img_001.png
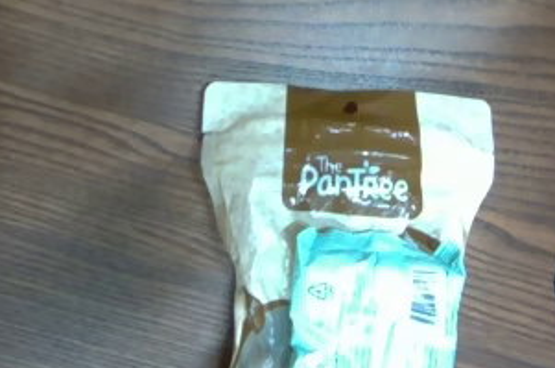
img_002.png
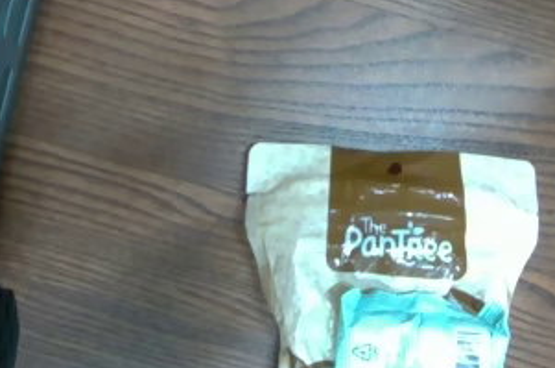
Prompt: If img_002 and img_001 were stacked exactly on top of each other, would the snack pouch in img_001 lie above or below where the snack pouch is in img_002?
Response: Above.

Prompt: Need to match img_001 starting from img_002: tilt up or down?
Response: Down.

